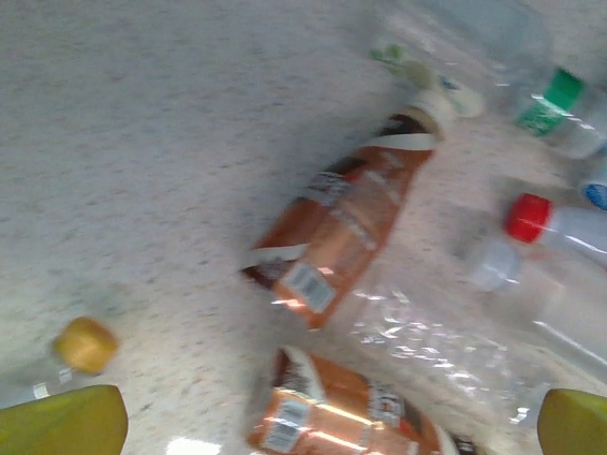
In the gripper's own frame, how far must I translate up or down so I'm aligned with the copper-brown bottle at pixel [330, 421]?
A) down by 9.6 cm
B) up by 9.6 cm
A
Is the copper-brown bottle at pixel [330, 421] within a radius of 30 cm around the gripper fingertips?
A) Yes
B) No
A
